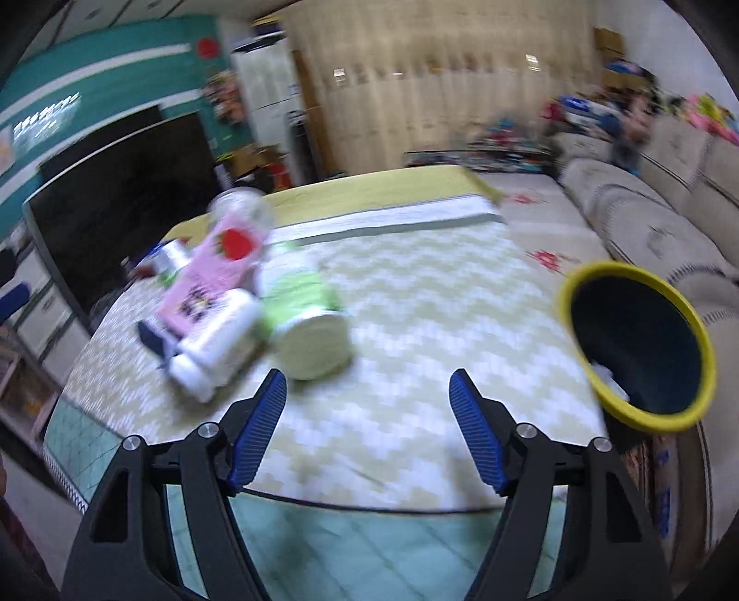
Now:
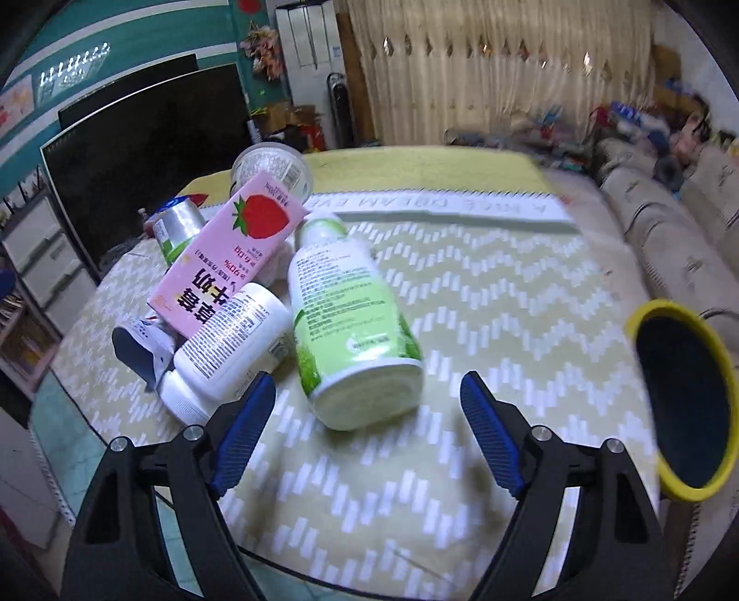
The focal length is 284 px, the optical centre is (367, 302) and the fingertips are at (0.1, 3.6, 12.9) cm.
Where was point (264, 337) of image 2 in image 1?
[245, 321]
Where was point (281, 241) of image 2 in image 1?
[251, 260]
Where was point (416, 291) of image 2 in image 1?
[355, 285]
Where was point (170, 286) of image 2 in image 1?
[172, 300]
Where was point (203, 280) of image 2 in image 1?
[195, 294]
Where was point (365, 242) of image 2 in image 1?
[315, 256]
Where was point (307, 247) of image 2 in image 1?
[270, 261]
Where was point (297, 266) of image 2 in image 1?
[260, 274]
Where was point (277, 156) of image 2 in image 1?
[243, 198]
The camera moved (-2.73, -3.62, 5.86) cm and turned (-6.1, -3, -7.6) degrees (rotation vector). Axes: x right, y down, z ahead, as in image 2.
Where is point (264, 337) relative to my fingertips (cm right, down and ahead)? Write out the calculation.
In image 1: (245, 321)
Lens distortion: small
Without the rotation = (245, 321) rotated by (6.1, 3, 7.6) degrees = (263, 276)
Disparity in y = 276 - 337 = -61 px
Pixels from centre = 276 - 302 = -26 px
Depth = (focal length * move down - pixels from centre * move ahead) / disparity = (284 * (-3.62) - (-26) * 5.86) / (-61) = (-1028.08 - (-152.36)) / (-61) = -875.72 / (-61) = 14.4 cm
Right of the camera ≈ -5.5 cm
Down from the camera ≈ 1.8 cm
From the fingertips = (right, down, depth) - fingertips = (-5.5, 1.8, 14.4) - (0.1, 3.6, 12.9) = (-5.6, -1.8, 1.5) cm
If I closed now, would that point be between the fingertips? no
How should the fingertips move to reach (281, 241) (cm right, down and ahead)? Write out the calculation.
In image 1: (251, 260)
Lens distortion: too large to triangulate
Depth by eye ≈ 19.8 cm
Right of the camera ≈ -6.2 cm
Down from the camera ≈ -4.5 cm
From the fingertips = (right, down, depth) - fingertips = (-6.2, -4.5, 19.8) - (0.1, 3.6, 12.9) = (-6.3, -8.1, 6.9) cm
If I closed now, would that point be between the fingertips? no
